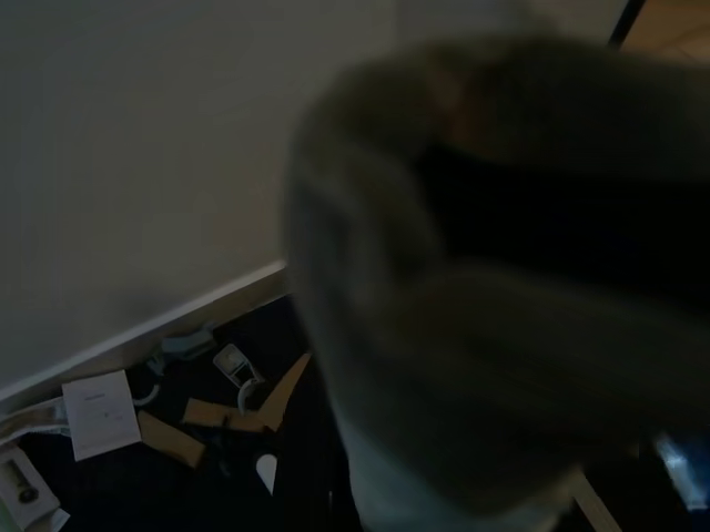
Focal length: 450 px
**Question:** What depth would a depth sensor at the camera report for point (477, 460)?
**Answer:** Around 0.083 m

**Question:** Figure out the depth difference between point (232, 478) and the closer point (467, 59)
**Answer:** Around 0.576 m

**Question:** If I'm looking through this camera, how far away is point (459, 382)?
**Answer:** Around 0.076 m

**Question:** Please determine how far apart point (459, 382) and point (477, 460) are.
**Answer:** Around 0.019 m

